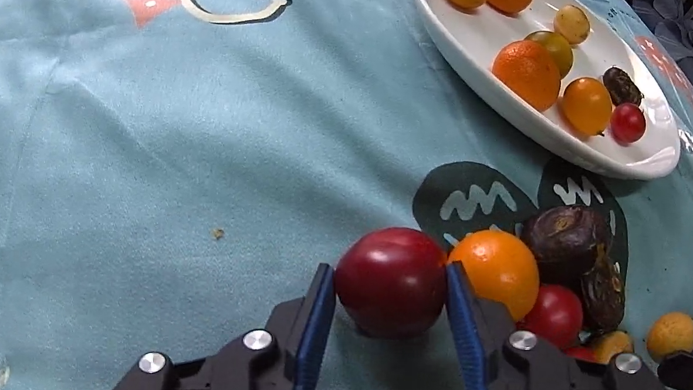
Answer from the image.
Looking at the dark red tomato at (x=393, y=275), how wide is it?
3.7 cm
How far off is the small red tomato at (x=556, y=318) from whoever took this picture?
12.7 cm
